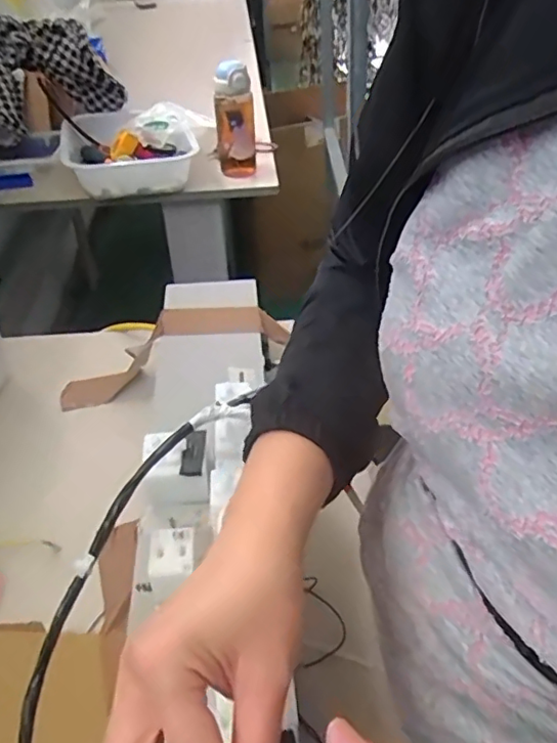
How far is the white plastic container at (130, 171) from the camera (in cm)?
118.7
